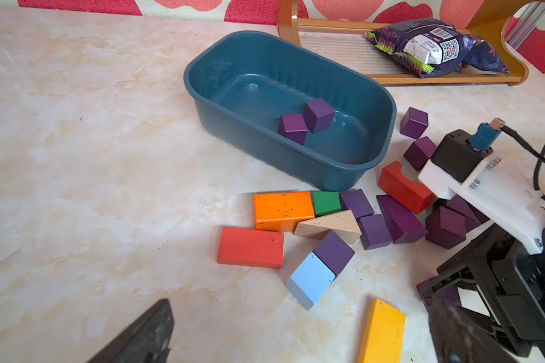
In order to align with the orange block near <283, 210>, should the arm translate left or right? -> left
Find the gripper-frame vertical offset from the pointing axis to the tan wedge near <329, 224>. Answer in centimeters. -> down: 7.4 cm
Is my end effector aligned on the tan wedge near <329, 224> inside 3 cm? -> no
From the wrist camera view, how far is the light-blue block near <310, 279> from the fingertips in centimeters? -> 12.9 cm
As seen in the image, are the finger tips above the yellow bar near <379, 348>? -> yes
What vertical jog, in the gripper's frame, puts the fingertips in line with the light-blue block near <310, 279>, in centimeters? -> down: 9.1 cm
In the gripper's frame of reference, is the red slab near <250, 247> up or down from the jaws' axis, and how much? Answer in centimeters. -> down: 8.3 cm
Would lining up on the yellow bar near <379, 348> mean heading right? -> yes
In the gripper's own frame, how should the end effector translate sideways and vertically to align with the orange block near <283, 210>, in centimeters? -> left: 1.5 cm, then down: 6.2 cm
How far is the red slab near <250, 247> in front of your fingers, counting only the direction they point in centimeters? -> 11.7 cm
